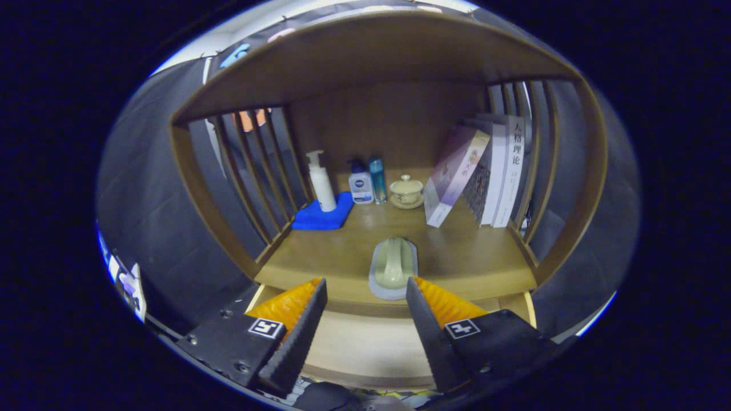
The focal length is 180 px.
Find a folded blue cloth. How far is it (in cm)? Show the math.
Location: (325, 217)
Edges: (291, 226), (352, 207)
Span in the image = sqrt((352 - 291)^2 + (226 - 207)^2) = 64 px
Physical span ≈ 17.1 cm
Depth = focal length * physical span / span in the image = 180 * 17.1 / 64 = 48.1 cm
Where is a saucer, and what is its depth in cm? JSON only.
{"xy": [409, 206], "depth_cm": 44.9}
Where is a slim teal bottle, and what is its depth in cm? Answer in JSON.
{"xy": [376, 179], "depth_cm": 46.5}
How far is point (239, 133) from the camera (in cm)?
27.3
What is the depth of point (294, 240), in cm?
40.6
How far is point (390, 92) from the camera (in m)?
0.353
